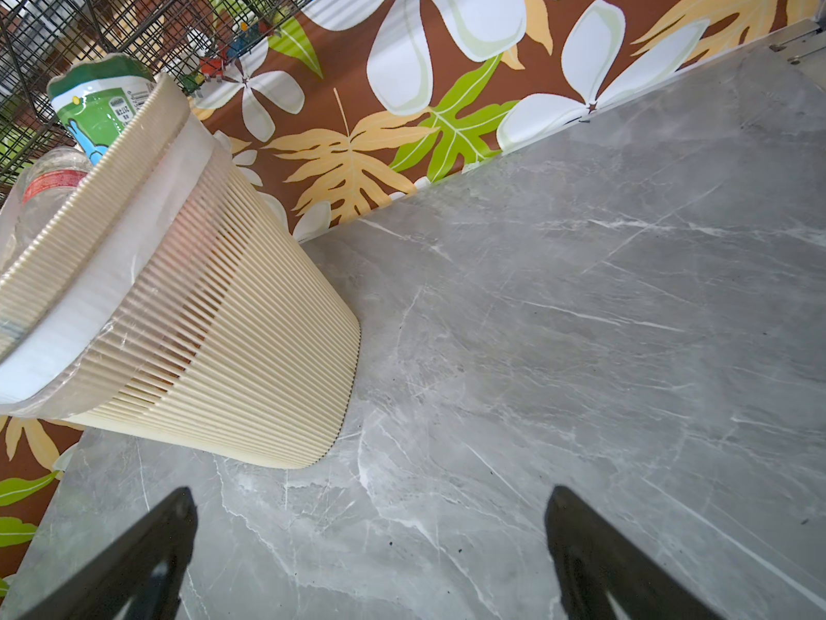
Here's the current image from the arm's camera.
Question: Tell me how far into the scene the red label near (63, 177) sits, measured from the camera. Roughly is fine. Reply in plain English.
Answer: I'd say 230 mm.

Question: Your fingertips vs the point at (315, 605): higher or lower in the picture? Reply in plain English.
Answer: In the picture, the fingertips appear higher than the point at (315, 605).

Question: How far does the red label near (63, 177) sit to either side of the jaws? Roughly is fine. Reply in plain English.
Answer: Best guess: 203 mm left.

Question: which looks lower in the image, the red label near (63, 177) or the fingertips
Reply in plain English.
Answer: In the image, the fingertips appear lower than the red label near (63, 177).

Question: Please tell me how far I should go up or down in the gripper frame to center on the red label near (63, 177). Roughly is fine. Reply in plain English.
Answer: Go 58 mm up.

